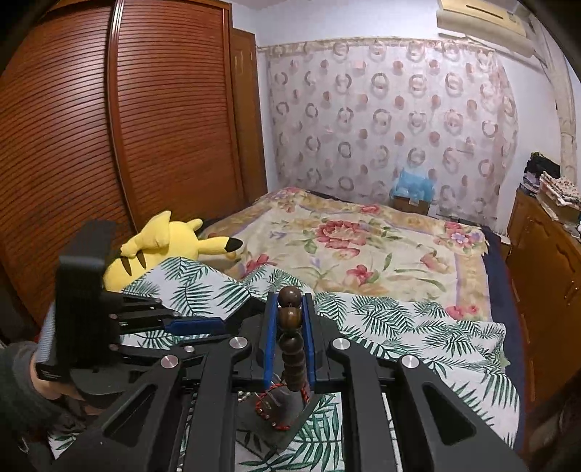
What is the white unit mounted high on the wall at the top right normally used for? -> Cooling the room
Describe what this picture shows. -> A black gripper with blue parts is held over a bed with leaf and flower patterned fabric, in a bedroom with wooden furniture, a curtained window and a yellow plush toy.
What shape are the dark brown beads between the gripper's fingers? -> The beads are round, like small balls.
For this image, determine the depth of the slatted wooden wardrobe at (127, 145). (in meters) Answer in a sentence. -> It's 0.68 meters away.
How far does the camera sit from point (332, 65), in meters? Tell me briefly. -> Close to 1.45 meters.
